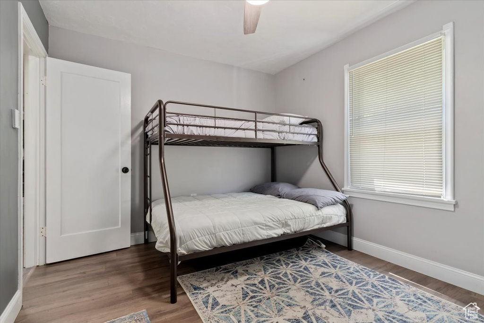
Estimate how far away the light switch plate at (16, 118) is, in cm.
157.5
